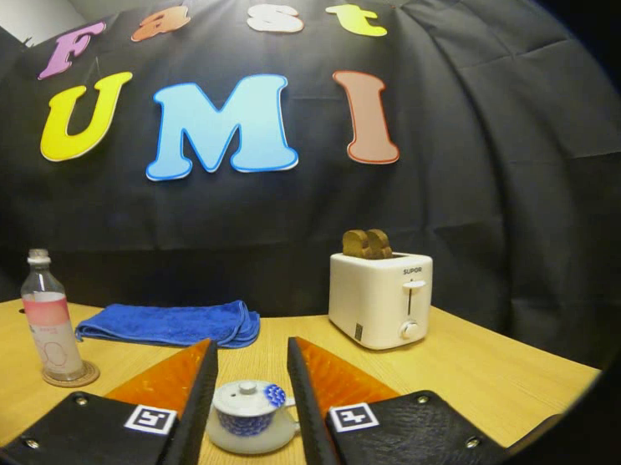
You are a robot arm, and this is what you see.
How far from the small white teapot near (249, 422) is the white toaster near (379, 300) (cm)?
approximately 29.6 cm
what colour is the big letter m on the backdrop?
the letter m is light blue.
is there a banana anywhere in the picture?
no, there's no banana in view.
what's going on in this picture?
a two-fingered gripper is in front of a table with household items on it, and there are big cut-out letters on a dark backdrop behind.
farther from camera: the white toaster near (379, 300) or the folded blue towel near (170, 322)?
the folded blue towel
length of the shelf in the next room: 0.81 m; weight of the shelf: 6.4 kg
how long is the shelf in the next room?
0.81 m
